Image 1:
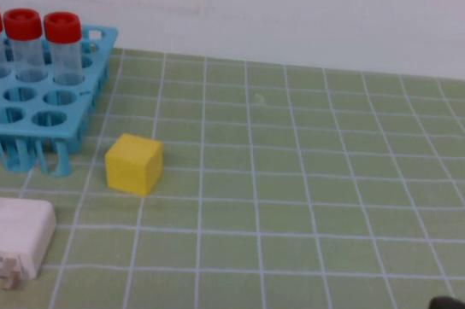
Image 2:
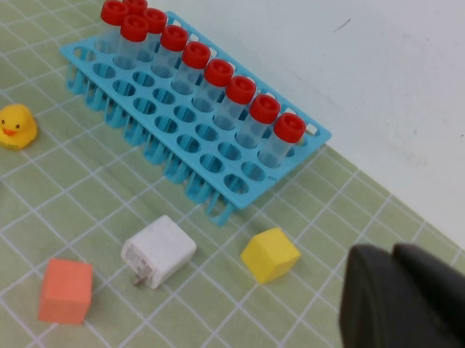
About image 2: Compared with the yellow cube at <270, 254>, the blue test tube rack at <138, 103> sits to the left in the photo.
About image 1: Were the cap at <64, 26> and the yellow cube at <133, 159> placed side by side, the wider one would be the yellow cube.
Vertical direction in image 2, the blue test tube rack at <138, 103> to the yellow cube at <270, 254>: down.
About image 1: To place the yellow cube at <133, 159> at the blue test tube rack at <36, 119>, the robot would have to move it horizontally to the left in the image.
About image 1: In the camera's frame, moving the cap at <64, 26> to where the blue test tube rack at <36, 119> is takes 23mm left, 76mm down and 2mm forward.
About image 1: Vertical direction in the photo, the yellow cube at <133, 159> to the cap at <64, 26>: up.
